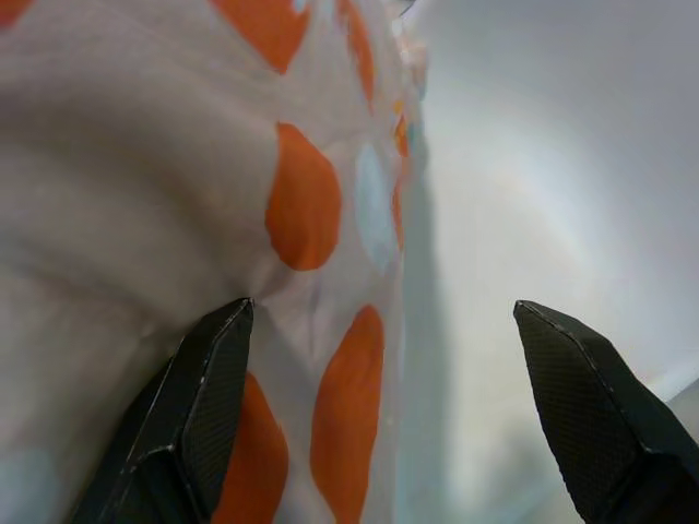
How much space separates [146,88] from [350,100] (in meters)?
0.085

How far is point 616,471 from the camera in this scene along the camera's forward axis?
0.234 feet

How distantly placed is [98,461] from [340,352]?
0.251 ft

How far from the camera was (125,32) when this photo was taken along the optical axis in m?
0.073

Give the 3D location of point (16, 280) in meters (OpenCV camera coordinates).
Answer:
(-0.050, 0.003, 0.068)

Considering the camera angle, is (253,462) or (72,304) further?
(253,462)

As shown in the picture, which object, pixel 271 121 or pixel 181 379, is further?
pixel 271 121

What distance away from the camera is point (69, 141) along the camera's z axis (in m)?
0.069

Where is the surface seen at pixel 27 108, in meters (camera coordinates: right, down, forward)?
(-0.048, -0.022, 0.067)

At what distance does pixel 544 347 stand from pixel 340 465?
0.236ft

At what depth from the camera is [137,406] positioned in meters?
0.074

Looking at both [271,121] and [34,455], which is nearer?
[34,455]

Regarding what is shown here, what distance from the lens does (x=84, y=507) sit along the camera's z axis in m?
0.060

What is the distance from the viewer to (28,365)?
0.215ft

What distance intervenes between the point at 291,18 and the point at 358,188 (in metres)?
0.056

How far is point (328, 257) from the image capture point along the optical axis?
12.8 cm

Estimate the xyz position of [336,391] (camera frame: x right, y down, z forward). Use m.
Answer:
(-0.003, 0.041, 0.136)

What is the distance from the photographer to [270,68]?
10.5 cm

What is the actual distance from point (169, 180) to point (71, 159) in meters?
0.017

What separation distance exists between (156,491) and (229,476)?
29mm

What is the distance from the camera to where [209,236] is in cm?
9.4
